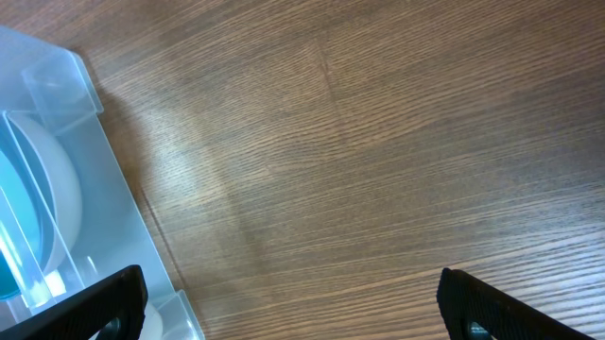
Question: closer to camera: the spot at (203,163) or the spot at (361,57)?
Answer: That's the spot at (361,57).

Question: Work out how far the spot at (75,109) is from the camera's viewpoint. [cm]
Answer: Looks like 28.4 cm.

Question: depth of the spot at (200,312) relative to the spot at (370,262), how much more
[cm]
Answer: The spot at (200,312) is farther by 4.6 cm.

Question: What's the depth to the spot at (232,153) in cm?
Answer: It's about 28.9 cm away.

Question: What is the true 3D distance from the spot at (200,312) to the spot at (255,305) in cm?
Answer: 6.3 cm or so.

